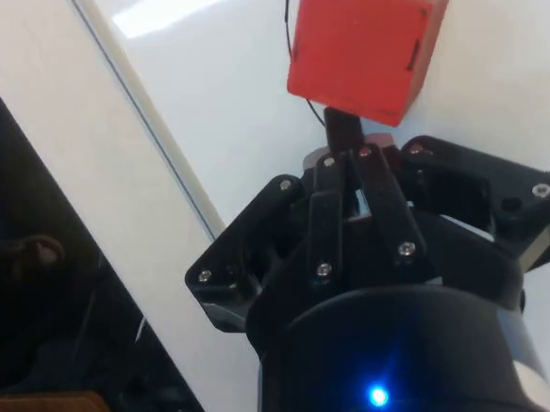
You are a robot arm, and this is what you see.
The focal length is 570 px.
Say the depth of pixel (77, 166). Use cm.
Answer: 42.2
How far away does pixel (97, 115) sit from the point where this was shot? Use cm.
Answer: 38.7
distance from camera to pixel (26, 296)? Use cm.
Answer: 174.8
At what distance from the camera does pixel (462, 87) appear? Use cm.
Answer: 27.0
What's the camera depth reading for pixel (511, 74)? Use cm.
Answer: 25.8
which of pixel (311, 88) and pixel (195, 31) does the camera see from farther away
Answer: pixel (195, 31)
